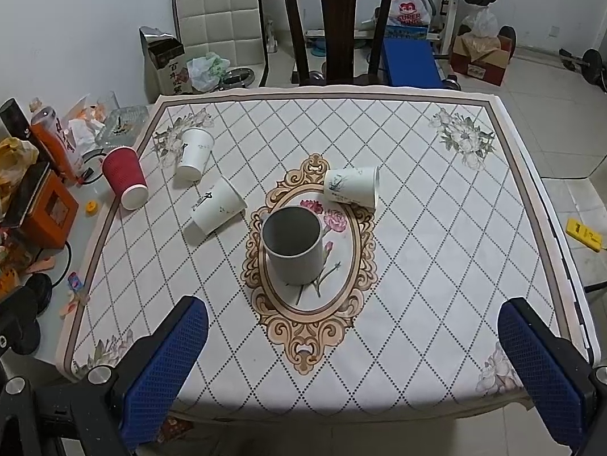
Input: Test: the large white paper cup @ column 349, row 184 width greater than 10 cm?
Output: no
Input: Can you estimate how long the large white paper cup @ column 349, row 184 is (centimetres)? Digits only.
Output: 8.7
Input: Find the distance between the large white paper cup @ column 349, row 184 and the camera. (Unit: centimetres) Digits only.
Output: 56.5
